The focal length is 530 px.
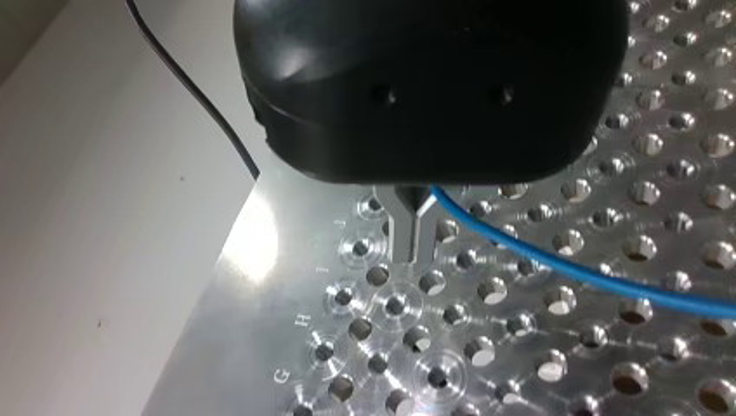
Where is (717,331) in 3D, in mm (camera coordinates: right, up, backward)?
(93, -29, -144)

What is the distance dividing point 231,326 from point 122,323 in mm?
1007

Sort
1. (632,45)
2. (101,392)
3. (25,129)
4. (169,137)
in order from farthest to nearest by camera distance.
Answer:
1. (25,129)
2. (169,137)
3. (101,392)
4. (632,45)

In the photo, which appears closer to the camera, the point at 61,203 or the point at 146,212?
the point at 146,212

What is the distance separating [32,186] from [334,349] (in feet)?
4.976

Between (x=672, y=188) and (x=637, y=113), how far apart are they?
33 mm

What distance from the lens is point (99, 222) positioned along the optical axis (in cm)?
124.4

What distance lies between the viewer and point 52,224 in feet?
4.238

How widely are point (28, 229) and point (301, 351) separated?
140.8 cm

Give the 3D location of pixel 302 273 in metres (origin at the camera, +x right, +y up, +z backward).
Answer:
(-0.027, -0.018, -0.197)

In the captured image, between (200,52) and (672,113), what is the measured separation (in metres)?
1.363

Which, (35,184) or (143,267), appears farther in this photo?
(35,184)

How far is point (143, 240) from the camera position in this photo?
1174mm

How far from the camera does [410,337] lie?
6.74 inches

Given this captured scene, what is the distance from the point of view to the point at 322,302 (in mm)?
188

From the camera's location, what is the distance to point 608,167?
177 mm

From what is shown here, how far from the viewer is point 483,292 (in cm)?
17.1

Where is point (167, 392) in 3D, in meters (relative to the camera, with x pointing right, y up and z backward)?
(-0.073, -0.059, -0.187)

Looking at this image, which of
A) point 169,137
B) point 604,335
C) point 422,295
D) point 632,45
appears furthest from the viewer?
point 169,137

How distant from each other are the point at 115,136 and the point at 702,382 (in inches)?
58.87

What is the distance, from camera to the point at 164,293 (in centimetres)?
107.8

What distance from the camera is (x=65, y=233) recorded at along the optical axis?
1262mm

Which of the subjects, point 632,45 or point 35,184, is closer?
point 632,45
